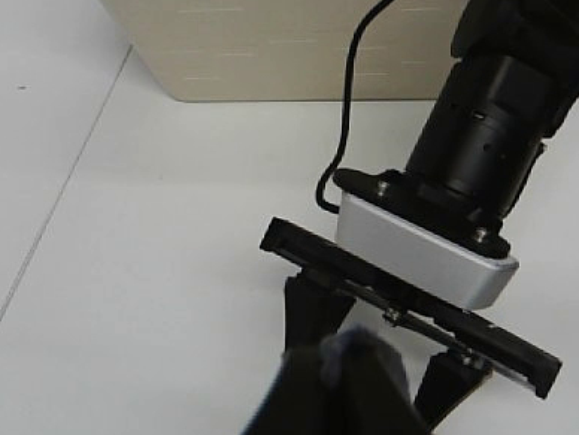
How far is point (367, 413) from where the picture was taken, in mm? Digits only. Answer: 93
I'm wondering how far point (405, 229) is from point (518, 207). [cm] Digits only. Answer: 23.0
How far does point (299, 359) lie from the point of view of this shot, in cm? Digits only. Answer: 11.0
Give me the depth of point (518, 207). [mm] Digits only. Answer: 539
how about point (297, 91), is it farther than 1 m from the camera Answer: no
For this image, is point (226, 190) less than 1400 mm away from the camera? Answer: yes
